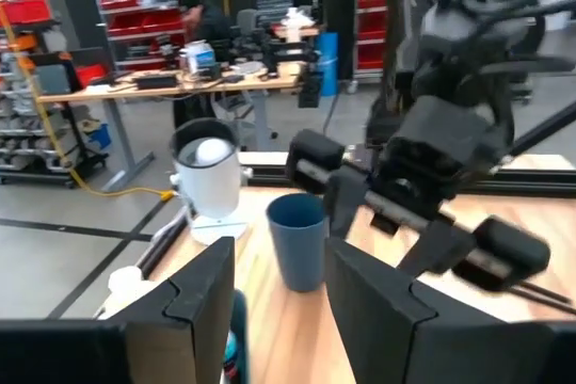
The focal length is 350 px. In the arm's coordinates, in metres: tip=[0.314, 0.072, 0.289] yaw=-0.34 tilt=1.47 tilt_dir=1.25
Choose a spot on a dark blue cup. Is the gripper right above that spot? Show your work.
Dark blue cup: pixel (294, 212)
Spot straight below the gripper: below the picture
Gap right in the picture ~ 0.032 m
Gap up in the picture ~ 0.333 m
Picture right, in the arm's axes = (cos(yaw), sin(yaw)) = (cos(-0.34), sin(-0.34)) = (0.943, -0.333)
Picture up, in the arm's axes = (-sin(yaw), cos(yaw)) = (0.333, 0.943)
Move = gap right * picture right + gap up * picture up = 0.032 * (0.943, -0.333) + 0.333 * (0.333, 0.943) = (0.141, 0.303) m
Target = tip + move = (0.314, 0.072) + (0.141, 0.303) = (0.455, 0.375) m
Distance to move = sqrt(0.141**2 + 0.303**2) = 0.334 m
Lined up (within 0.02 m)? 0.334 >= 0.02, so no
